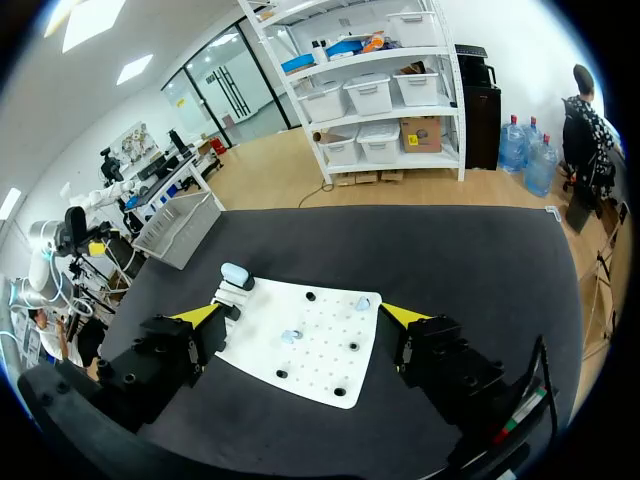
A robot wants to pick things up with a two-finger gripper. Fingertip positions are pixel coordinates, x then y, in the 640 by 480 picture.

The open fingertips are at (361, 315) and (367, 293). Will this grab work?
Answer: Yes

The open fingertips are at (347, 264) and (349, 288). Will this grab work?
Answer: No

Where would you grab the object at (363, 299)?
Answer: [[363, 293], [363, 316]]

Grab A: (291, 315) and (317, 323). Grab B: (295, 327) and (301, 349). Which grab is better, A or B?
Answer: B

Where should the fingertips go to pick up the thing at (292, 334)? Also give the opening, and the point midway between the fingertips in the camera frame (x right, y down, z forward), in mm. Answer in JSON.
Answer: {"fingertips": [[285, 322], [300, 360]], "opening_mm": 62, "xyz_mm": [-20, 144, 257]}

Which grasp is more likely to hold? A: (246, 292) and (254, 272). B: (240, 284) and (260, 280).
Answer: A

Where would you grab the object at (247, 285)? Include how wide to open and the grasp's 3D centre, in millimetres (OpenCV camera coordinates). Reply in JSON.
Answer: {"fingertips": [[234, 291], [246, 267]], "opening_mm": 49, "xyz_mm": [-114, 79, 344]}

